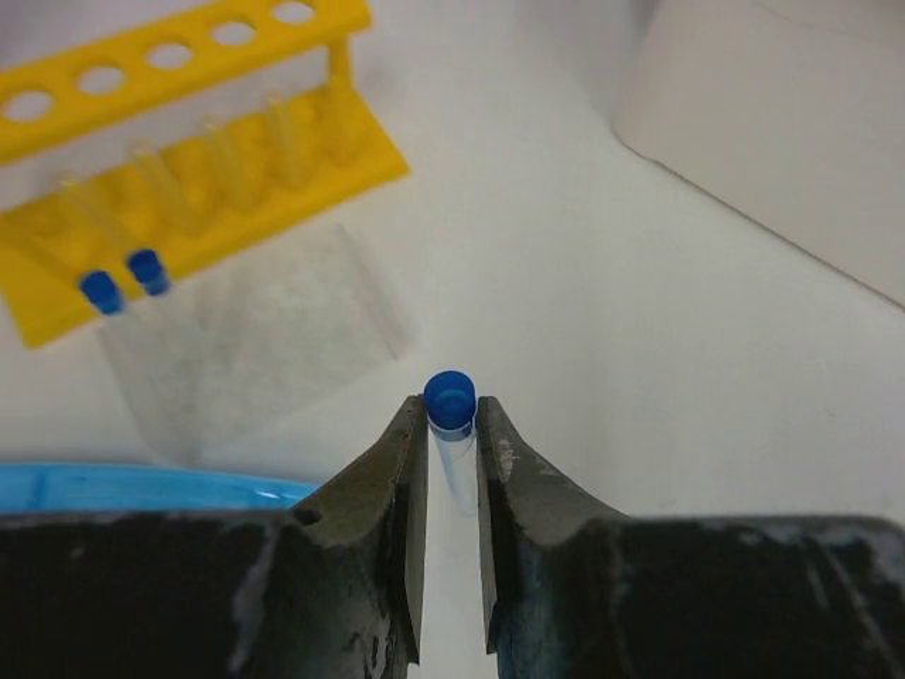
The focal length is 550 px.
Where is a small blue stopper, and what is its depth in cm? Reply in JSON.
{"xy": [450, 402], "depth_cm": 13.6}
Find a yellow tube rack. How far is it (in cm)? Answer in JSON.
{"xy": [99, 215], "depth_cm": 25.1}
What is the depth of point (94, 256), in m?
0.297
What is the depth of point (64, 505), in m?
0.258
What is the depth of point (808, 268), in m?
0.368
